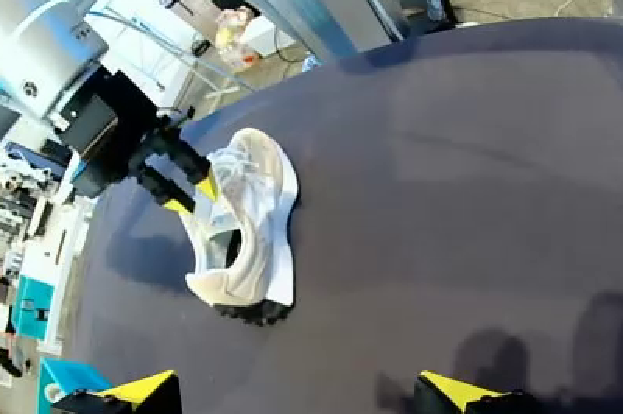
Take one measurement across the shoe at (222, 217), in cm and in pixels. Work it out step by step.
Real size ~ 13.4 cm
Opposite edges: (181, 216), (287, 220)
Apparent size = sqrt((287 - 181)**2 + (220 - 216)**2) = 106 px
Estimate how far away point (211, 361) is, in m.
0.447
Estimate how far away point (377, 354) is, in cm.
31.7
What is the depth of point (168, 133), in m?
0.276
